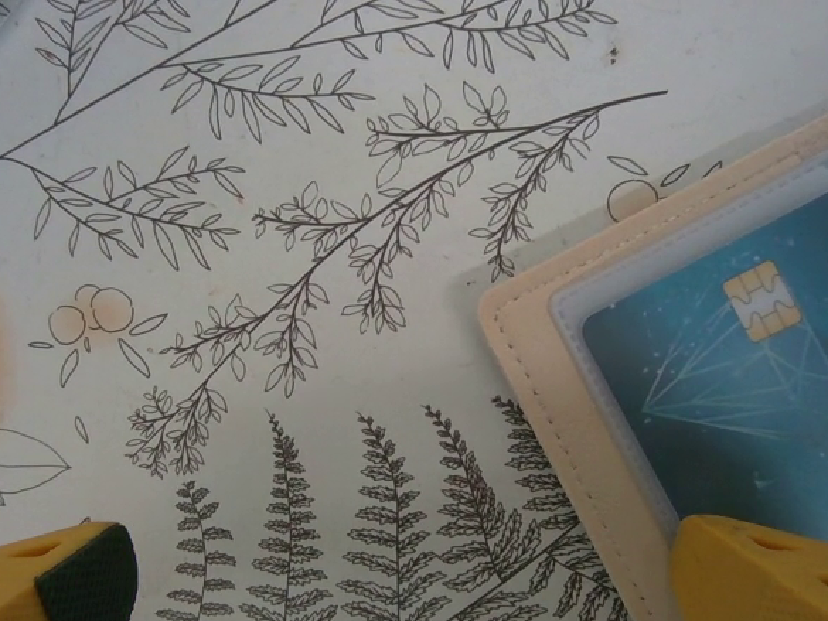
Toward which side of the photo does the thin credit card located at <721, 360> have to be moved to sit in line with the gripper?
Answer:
Left.
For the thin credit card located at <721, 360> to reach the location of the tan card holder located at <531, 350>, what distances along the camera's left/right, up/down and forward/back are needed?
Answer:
1.2 inches to the left, then 0.1 inches up, then 0.2 inches forward.
